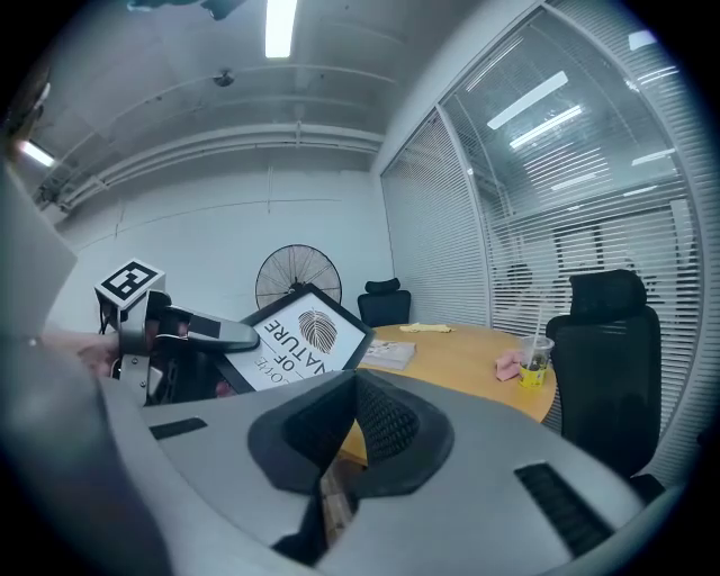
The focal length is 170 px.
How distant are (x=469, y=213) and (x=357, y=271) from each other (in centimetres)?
129.3

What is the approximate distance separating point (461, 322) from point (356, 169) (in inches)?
88.62

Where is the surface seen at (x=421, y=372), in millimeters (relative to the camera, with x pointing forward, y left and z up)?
(505, -208, -296)

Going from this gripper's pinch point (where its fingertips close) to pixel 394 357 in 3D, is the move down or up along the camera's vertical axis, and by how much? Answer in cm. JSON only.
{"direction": "down", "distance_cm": 21.2}

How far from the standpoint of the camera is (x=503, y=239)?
758 millimetres

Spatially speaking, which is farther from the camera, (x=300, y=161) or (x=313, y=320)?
(x=300, y=161)

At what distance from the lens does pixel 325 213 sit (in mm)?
1928

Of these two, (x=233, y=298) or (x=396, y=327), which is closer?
(x=396, y=327)

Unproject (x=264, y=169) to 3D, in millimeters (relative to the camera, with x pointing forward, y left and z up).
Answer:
(1758, 1187, 1453)

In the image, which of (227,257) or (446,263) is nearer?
(446,263)

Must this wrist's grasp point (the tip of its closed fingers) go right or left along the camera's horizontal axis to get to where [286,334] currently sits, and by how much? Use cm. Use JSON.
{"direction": "left", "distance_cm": 8.9}

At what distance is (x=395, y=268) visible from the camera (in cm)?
186.1

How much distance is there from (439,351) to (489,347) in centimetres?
21.9

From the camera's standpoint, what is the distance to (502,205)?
725mm

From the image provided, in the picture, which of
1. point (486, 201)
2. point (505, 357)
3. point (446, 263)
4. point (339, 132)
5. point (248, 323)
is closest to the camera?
point (248, 323)

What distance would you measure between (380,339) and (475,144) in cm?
134.3

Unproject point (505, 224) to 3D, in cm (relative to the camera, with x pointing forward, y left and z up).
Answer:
(73.0, -80.5, 32.4)

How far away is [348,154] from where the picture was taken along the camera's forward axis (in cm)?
209.2

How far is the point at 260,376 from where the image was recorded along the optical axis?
157 millimetres

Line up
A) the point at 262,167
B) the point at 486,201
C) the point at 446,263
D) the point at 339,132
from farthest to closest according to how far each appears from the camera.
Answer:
1. the point at 262,167
2. the point at 339,132
3. the point at 446,263
4. the point at 486,201

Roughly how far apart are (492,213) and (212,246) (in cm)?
254.9

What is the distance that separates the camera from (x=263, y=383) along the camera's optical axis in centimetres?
15.4

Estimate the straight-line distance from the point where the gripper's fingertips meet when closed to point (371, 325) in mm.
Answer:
1484

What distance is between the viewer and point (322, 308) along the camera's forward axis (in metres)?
0.276

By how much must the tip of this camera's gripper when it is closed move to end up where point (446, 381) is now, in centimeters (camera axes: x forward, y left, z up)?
(32.3, -26.6, -23.8)

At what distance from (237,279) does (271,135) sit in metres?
1.632

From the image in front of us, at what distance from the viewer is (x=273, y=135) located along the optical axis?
1386mm
